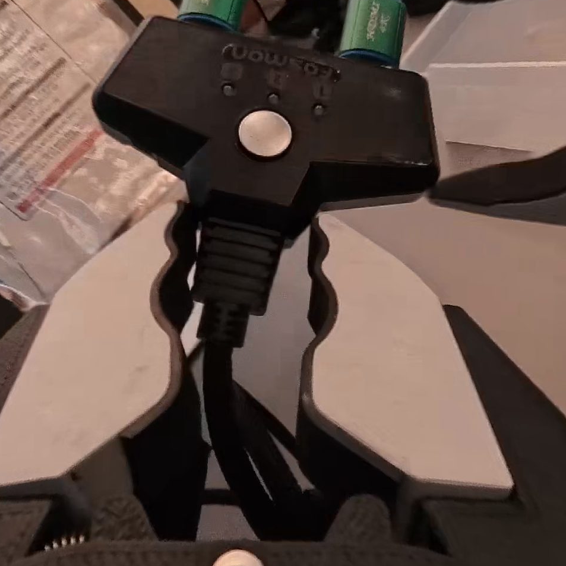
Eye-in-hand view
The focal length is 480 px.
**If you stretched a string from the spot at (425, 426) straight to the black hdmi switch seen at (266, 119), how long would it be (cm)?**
Around 8.5 centimeters.

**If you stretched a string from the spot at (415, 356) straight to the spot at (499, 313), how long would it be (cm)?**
Around 30.8 centimeters.

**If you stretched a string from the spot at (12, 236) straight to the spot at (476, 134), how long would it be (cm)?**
Around 41.6 centimeters.

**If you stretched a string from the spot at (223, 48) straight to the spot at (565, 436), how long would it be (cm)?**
Around 11.6 centimeters.

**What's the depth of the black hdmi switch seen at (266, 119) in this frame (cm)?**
Around 12.3 centimeters.

